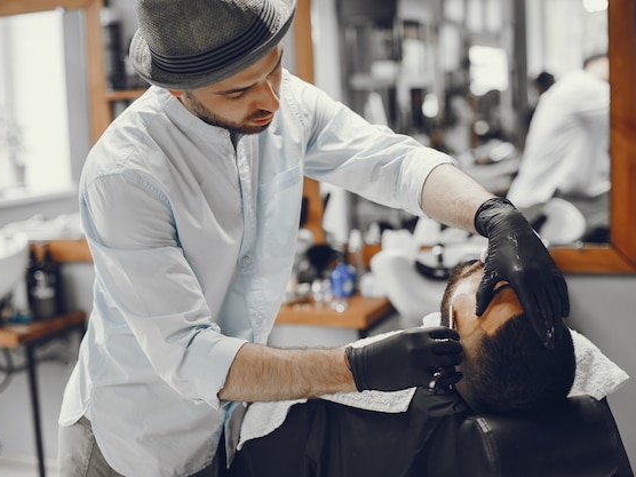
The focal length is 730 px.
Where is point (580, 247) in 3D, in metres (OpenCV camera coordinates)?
(0.92, 0.03, 2.58)

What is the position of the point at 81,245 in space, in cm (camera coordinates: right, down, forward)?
(-107, 3, 329)

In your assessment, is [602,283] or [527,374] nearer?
[527,374]

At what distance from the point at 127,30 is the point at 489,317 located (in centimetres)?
253

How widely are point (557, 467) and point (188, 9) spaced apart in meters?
0.91

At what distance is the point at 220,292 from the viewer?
143 centimetres

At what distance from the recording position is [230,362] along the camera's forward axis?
118 cm

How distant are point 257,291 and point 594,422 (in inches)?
25.7

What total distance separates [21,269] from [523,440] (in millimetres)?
2489

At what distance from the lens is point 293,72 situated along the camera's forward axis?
9.68 ft

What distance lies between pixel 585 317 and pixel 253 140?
5.30 ft

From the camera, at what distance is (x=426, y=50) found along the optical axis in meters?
3.03

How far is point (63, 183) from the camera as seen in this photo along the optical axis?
368 cm

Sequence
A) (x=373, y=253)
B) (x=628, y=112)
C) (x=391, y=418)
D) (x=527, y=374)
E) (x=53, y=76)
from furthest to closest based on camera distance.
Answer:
(x=53, y=76)
(x=373, y=253)
(x=628, y=112)
(x=391, y=418)
(x=527, y=374)

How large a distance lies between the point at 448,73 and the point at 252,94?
1.98 metres

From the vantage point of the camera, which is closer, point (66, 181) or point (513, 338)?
point (513, 338)

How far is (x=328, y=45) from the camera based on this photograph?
9.74 feet

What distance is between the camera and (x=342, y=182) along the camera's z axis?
1642 millimetres

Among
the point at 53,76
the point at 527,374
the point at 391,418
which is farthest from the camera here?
the point at 53,76

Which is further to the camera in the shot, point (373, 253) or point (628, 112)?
point (373, 253)

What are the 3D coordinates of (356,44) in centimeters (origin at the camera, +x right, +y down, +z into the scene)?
(16, -80, 300)

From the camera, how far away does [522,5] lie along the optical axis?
2985 mm

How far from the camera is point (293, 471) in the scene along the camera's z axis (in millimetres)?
1416
